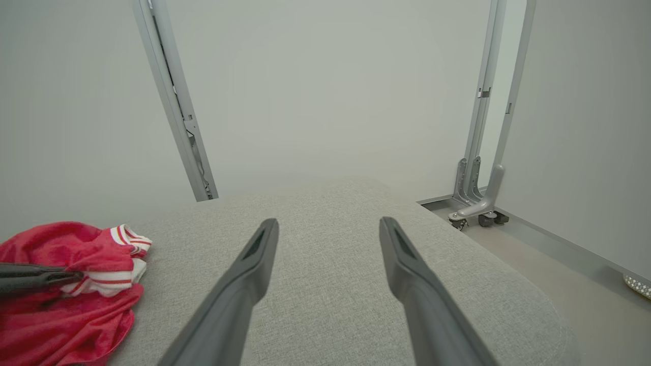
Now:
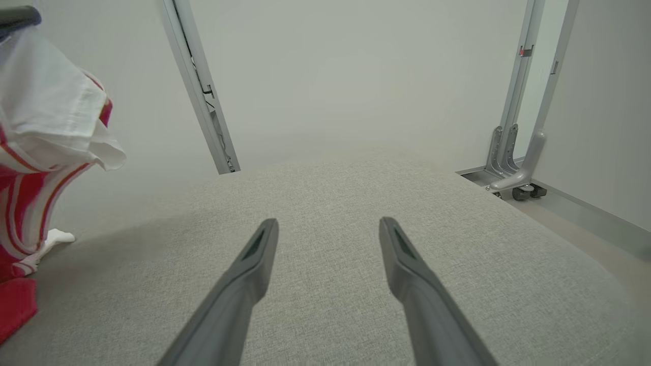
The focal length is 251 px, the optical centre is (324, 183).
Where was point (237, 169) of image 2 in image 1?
[214, 194]
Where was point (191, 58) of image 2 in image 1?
[173, 87]
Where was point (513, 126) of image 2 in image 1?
[476, 158]
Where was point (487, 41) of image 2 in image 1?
[449, 83]
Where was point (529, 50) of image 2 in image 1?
[486, 91]
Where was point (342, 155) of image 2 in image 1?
[315, 185]
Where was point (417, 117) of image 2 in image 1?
[389, 149]
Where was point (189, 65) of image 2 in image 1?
[170, 94]
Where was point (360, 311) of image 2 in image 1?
[320, 335]
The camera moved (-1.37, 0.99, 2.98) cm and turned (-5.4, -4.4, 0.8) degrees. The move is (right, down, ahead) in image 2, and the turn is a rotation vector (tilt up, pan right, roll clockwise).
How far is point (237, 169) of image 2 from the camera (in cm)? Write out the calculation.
In image 1: (214, 194)
Lens distortion: small
With the camera's turn undone = (214, 194) rotated by (5.4, 4.4, -0.8) degrees = (236, 172)
Disparity in y = 172 − 169 = 3 px, too small to triangulate
Depth by eye ≈ 78.2 cm
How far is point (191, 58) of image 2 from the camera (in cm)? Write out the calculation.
In image 1: (173, 87)
Lens distortion: small
With the camera's turn undone = (173, 87) rotated by (5.4, 4.4, -0.8) degrees = (191, 66)
Disparity in y = 66 − 58 = 8 px, too small to triangulate
Depth by eye ≈ 62.1 cm
